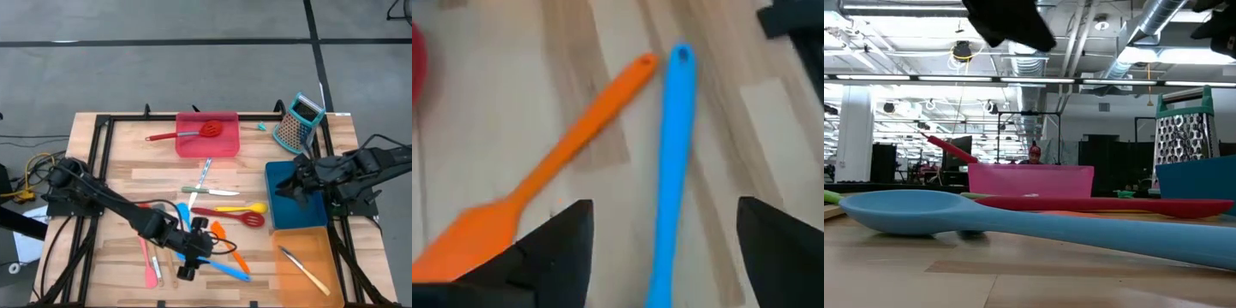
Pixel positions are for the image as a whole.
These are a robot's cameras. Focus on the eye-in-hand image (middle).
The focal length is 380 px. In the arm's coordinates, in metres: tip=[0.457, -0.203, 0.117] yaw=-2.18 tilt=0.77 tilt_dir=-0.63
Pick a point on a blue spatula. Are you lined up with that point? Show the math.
Blue spatula: pixel (668, 186)
Spot straight below the gripper: (652, 267)
Error right in the picture ≈ 0.010 m
Error up in the picture ≈ 0.046 m
Picture right, in the arm's axes = (cos(yaw), sin(yaw)) = (cos(-2.18), sin(-2.18)) = (-0.572, -0.820)
Picture up, in the arm's axes = (-sin(yaw), cos(yaw)) = (0.820, -0.572)
Move = error right · picture right + error up · picture up = 0.010 · (-0.572, -0.820) + 0.046 · (0.820, -0.572) = (0.032, -0.035) m
Target = tip + move = (0.457, -0.203) + (0.032, -0.035) = (0.489, -0.238) m
Distance to move = √(0.032² + (-0.035)²) = 0.047 m
Lined up (within 0.02 m)? 0.047 ≥ 0.02, so no
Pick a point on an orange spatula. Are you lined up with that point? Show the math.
Orange spatula: pixel (535, 186)
Spot straight below the gripper: (652, 267)
Error right in the picture ≈ -0.071 m
Error up in the picture ≈ 0.048 m
Picture right, in the arm's axes = (cos(yaw), sin(yaw)) = (cos(-2.18), sin(-2.18)) = (-0.572, -0.820)
Picture up, in the arm's axes = (-sin(yaw), cos(yaw)) = (0.820, -0.572)
Move = error right · picture right + error up · picture up = -0.071 · (-0.572, -0.820) + 0.048 · (0.820, -0.572) = (0.080, 0.031) m
Target = tip + move = (0.457, -0.203) + (0.080, 0.031) = (0.537, -0.172) m
Distance to move = √(0.080² + 0.031²) = 0.086 m
Lined up (within 0.02 m)? 0.086 ≥ 0.02, so no
